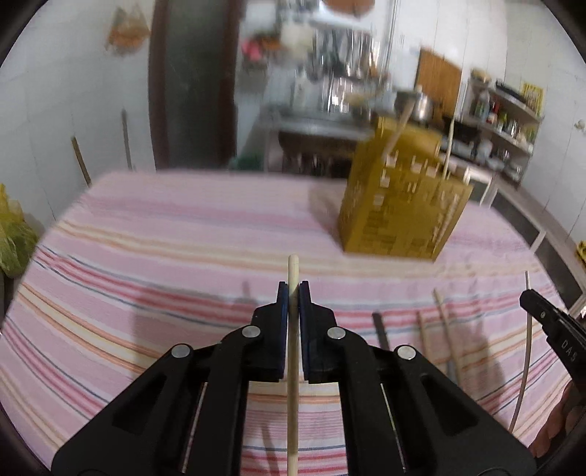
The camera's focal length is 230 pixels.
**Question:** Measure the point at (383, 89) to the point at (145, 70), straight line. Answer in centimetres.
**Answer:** Measured in 3D, the distance from the point at (383, 89) to the point at (145, 70) is 162.0cm.

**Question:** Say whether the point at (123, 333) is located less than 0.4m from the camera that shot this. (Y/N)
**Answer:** Y

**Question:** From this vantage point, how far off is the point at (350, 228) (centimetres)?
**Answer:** The distance between the lens and the point at (350, 228) is 26.8cm.

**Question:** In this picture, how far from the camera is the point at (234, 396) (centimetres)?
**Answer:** From the viewpoint of this photo, the point at (234, 396) is 4.3cm away.

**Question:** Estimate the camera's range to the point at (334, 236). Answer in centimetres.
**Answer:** Relative to the camera, the point at (334, 236) sits at a depth of 30.5cm.

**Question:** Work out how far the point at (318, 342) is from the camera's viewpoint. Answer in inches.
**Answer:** The depth of the point at (318, 342) is 2.7in.

